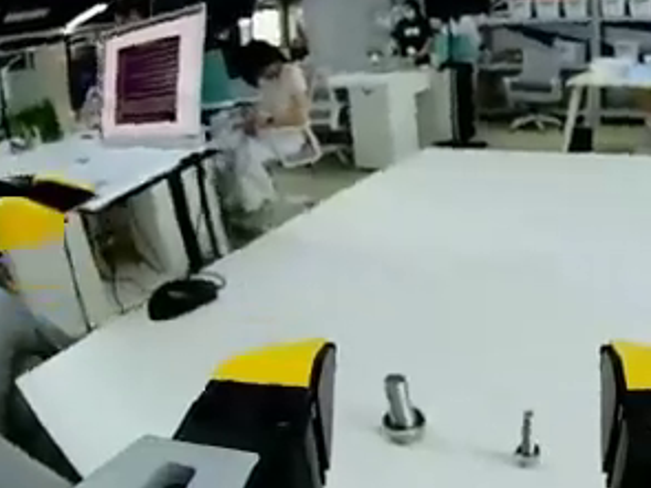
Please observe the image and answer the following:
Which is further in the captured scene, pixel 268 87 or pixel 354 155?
pixel 354 155

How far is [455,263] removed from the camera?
662 mm

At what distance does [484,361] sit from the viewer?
45.5 centimetres

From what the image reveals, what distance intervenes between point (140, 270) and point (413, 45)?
4.08 meters

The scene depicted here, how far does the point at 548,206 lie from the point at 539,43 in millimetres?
5082

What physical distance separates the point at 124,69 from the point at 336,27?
19.119 feet

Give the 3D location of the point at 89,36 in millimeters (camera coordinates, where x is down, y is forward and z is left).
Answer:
(-1990, 4275, 2733)

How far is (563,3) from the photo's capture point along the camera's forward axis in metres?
4.45

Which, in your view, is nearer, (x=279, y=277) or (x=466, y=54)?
(x=279, y=277)

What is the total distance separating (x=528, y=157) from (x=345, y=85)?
2.98 m

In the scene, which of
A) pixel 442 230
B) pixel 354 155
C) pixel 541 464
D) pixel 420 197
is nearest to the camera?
pixel 541 464

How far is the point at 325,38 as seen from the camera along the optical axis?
611.3cm

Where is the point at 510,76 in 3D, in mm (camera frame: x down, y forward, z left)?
(-2014, 5031, -2214)

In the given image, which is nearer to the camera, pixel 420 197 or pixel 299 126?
pixel 420 197

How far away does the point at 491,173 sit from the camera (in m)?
1.03

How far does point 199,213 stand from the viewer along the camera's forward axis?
7.575 ft

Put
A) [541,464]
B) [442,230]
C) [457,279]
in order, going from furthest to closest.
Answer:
[442,230]
[457,279]
[541,464]

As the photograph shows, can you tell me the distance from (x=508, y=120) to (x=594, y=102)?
44.46 inches

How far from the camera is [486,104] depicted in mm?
4927

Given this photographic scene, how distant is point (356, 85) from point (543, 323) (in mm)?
3562

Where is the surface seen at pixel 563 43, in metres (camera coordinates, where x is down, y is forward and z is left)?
(-2.339, 4.581, -2.766)

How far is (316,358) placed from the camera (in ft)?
0.35

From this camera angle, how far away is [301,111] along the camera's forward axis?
2711 mm
